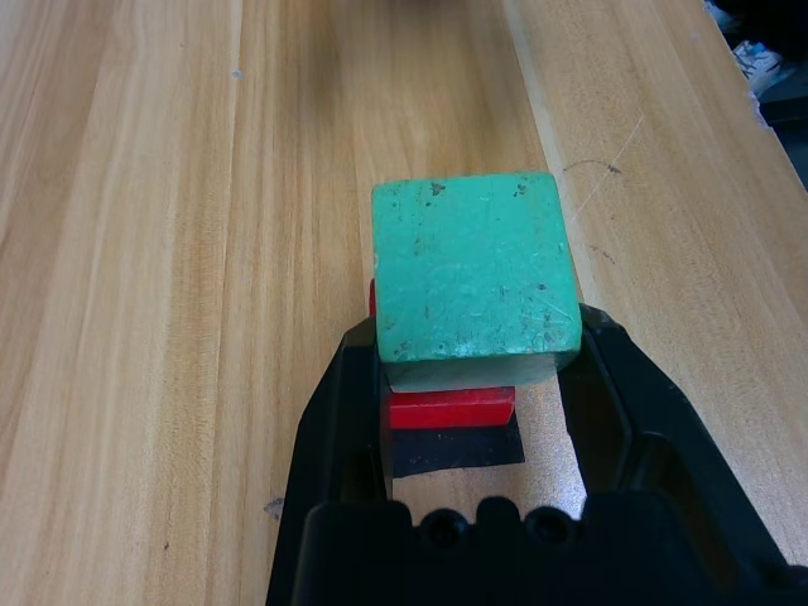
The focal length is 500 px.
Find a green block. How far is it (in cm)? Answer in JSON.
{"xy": [474, 277], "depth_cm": 9.7}
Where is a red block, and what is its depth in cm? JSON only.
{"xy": [447, 405], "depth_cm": 13.5}
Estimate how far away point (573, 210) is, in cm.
19.6
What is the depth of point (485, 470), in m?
0.16
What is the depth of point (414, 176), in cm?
21.2
